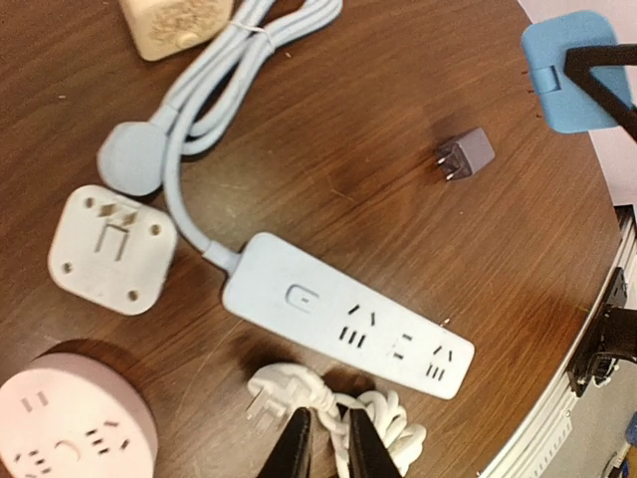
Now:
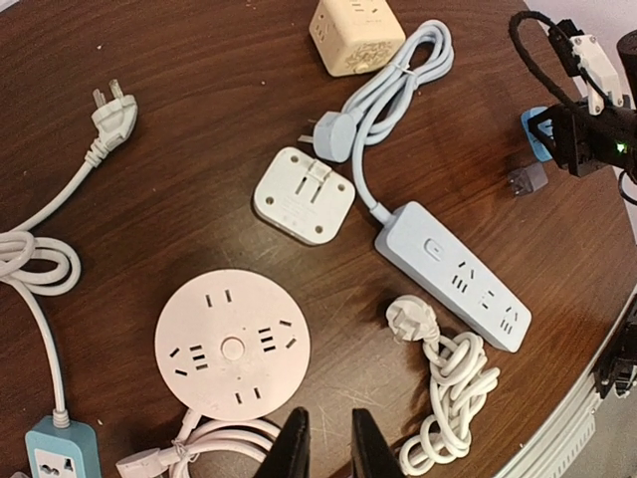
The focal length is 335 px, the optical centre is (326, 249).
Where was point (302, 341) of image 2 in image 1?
[136, 440]
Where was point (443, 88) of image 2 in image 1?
[327, 41]
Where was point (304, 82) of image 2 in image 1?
[113, 80]
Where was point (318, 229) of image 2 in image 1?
[132, 295]
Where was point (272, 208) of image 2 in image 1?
[71, 277]
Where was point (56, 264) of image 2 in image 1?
out of view
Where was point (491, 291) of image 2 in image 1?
[407, 334]
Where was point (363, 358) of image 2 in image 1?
[238, 434]
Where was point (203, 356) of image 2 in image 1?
[43, 460]
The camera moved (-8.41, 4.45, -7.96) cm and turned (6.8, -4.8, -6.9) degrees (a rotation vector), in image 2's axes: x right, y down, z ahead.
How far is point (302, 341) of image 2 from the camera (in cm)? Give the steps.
In image 1: (136, 440)
Lens distortion: too large to triangulate
Depth by eye ≈ 21.2 cm
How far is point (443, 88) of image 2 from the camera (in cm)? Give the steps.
In image 1: (327, 41)
Lens distortion: too large to triangulate
Depth by eye ≈ 30.3 cm
